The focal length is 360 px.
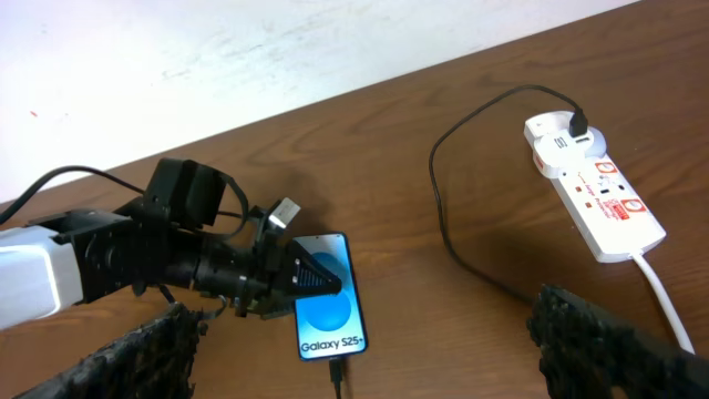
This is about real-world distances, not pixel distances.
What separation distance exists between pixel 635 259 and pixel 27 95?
3.048ft

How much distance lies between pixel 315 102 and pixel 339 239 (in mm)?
315

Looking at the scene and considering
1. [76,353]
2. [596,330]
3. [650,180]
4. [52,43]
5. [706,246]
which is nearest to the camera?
[596,330]

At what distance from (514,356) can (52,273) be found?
39.5cm

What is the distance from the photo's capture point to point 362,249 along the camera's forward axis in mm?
469

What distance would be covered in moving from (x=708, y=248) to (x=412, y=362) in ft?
1.019

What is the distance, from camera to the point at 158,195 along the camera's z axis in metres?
0.346

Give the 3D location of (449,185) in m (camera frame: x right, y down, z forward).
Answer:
(0.132, -0.016, 0.484)

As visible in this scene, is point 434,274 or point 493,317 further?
point 434,274

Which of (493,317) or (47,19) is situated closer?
(493,317)

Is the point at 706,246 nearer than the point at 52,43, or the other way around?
the point at 706,246

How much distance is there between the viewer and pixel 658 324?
326mm

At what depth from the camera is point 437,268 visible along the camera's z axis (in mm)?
423

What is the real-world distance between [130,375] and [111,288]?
274mm

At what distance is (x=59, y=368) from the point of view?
0.511 meters

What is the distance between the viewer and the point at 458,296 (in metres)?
0.397

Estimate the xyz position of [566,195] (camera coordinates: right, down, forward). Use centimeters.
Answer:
(24.5, -0.2, 40.6)

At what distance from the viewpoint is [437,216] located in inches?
18.22

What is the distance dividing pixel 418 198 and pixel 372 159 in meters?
0.107

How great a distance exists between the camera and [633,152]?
42.9 centimetres

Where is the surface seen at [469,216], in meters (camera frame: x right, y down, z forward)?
(0.147, 0.024, 0.449)

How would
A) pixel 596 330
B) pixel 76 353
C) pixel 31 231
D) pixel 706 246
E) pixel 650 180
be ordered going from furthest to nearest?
pixel 76 353 > pixel 650 180 > pixel 706 246 > pixel 31 231 > pixel 596 330

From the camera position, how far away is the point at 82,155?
0.744m
